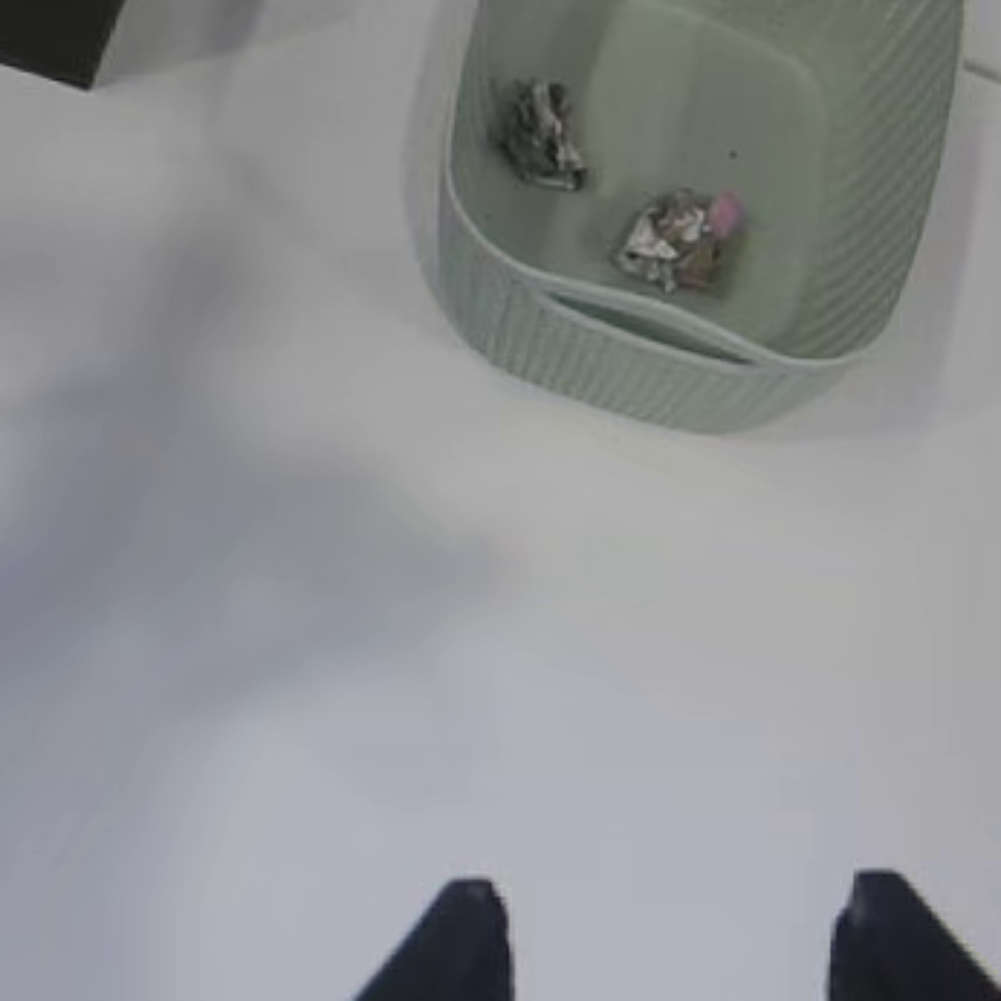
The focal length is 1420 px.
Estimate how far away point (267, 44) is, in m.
0.513
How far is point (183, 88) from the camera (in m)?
0.500
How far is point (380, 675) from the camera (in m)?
0.460
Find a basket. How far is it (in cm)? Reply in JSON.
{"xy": [620, 354], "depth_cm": 44.4}
